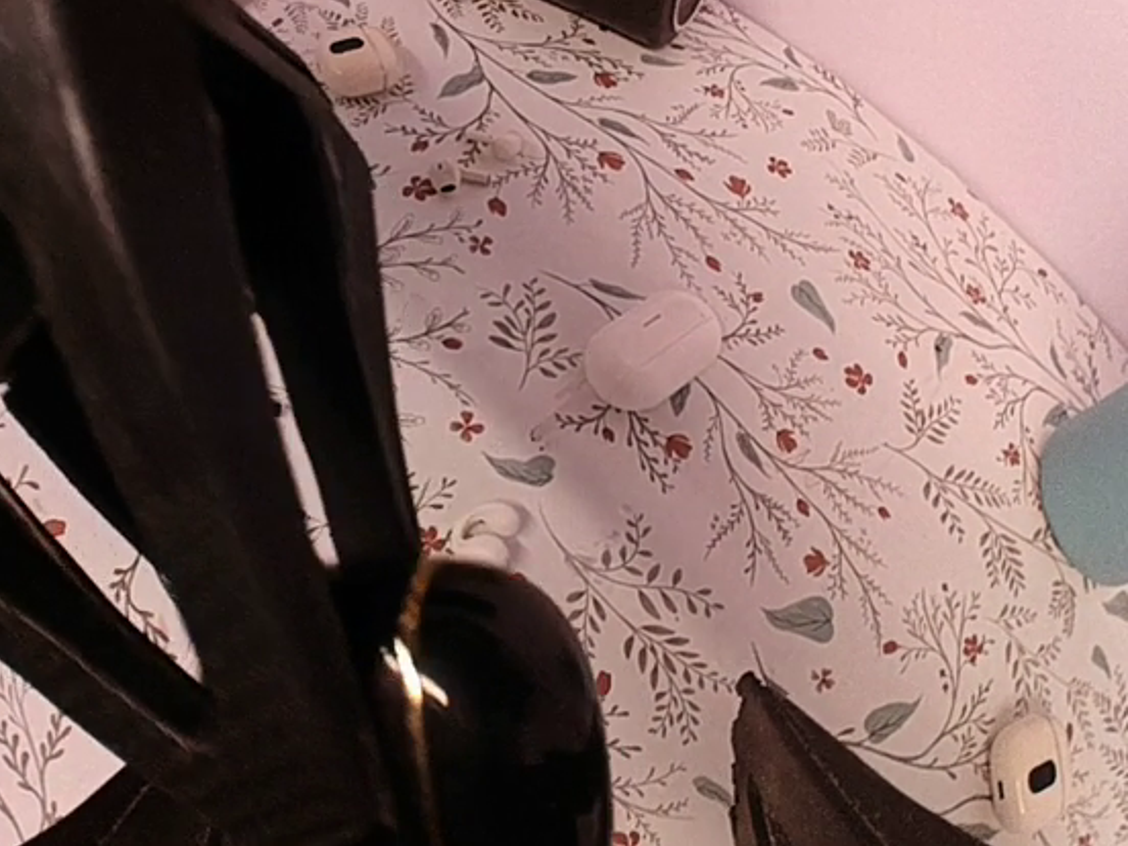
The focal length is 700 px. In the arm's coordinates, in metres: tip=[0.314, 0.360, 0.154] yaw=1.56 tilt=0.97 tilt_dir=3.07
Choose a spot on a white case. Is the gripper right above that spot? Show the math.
White case: at (652, 348)
Going straight down, the gripper lands at: (485, 736)
Gap right in the picture ≈ 0.080 m
Gap up in the picture ≈ 0.146 m
Picture right, in the arm's axes = (cos(yaw), sin(yaw)) = (cos(1.56), sin(1.56)) = (0.011, 1.000)
Picture up, in the arm's axes = (-sin(yaw), cos(yaw)) = (-1.000, 0.011)
Move = gap right × picture right + gap up × picture up = 0.080 × (0.011, 1.000) + 0.146 × (-1.000, 0.011) = (-0.145, 0.082) m
Goal = tip + move = (0.314, 0.360) + (-0.145, 0.082) = (0.169, 0.442) m
Distance to move = √((-0.145)² + 0.082²) = 0.167 m
Lined up (within 0.02 m)? 0.167 ≥ 0.02, so no
